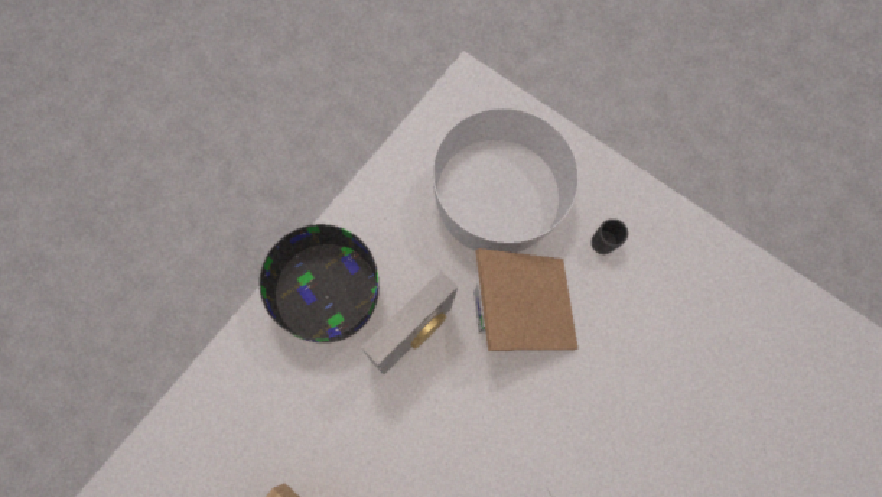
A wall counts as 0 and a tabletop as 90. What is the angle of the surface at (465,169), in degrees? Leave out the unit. 90
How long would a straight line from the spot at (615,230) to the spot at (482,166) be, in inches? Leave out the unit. 6.8
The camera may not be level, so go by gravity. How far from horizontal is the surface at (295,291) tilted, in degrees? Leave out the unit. 0
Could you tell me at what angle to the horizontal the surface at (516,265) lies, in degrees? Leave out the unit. 31
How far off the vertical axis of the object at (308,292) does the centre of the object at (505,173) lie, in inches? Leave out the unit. 9.1
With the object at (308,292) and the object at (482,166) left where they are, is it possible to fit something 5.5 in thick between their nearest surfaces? Nope
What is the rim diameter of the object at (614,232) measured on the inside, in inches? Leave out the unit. 1.1
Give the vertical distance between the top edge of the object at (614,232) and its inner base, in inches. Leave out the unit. 1.2
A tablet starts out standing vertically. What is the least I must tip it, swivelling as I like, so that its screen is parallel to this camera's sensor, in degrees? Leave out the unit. 71
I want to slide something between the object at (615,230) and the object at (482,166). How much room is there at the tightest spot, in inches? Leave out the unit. 1.7
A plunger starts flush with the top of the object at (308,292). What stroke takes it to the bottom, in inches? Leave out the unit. 2.1
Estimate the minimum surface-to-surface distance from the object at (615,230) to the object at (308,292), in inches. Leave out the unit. 9.9
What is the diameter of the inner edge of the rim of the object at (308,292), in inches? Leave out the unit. 4.8
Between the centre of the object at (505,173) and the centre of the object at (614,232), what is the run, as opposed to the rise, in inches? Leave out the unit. 5.4
